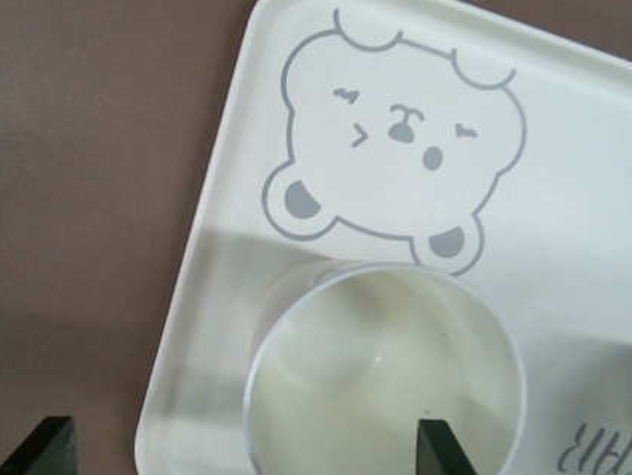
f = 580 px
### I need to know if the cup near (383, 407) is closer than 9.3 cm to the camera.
nope

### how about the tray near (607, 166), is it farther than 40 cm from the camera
nope

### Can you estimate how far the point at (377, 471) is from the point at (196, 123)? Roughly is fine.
14 cm

